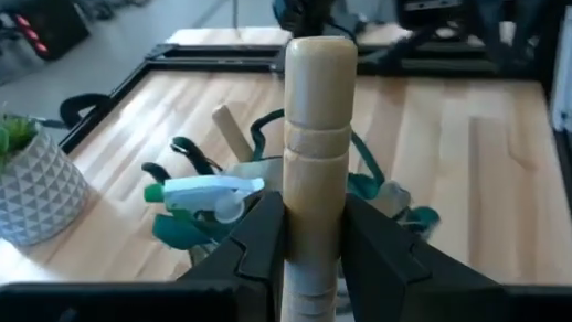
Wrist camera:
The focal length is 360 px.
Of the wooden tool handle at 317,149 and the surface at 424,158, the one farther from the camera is the surface at 424,158.
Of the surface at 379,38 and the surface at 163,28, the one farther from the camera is the surface at 163,28.
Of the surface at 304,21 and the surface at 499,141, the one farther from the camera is the surface at 304,21.
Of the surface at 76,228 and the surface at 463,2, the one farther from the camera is the surface at 76,228.
